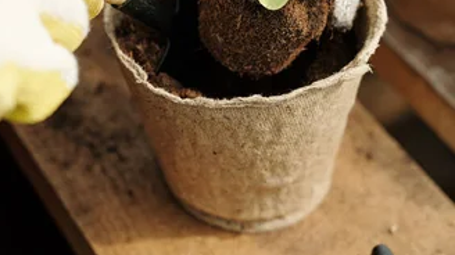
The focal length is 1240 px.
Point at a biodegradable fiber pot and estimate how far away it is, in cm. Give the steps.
Position in the image: (250, 133)
Opposite edges: (153, 147), (344, 122)
Apparent size = √((344 - 153)² + (147 - 122)²) = 193 px
Real size ≈ 7.6 cm
Depth = focal length · real size / apparent size = 1240 · 7.6 / 193 = 48.8 cm
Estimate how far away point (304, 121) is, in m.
0.47
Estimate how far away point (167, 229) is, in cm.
53.6
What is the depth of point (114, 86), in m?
0.59
